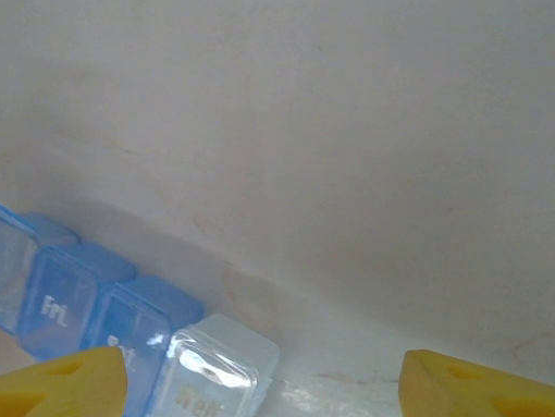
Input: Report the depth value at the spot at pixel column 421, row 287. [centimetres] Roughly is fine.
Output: Approx. 12 centimetres
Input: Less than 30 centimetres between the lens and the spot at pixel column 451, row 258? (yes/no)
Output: Yes
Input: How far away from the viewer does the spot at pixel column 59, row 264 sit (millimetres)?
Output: Approx. 138 millimetres
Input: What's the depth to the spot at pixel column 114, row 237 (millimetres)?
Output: Approx. 155 millimetres
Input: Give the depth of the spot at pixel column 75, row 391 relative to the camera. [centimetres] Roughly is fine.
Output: Approx. 7 centimetres
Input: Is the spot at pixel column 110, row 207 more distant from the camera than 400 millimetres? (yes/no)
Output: No
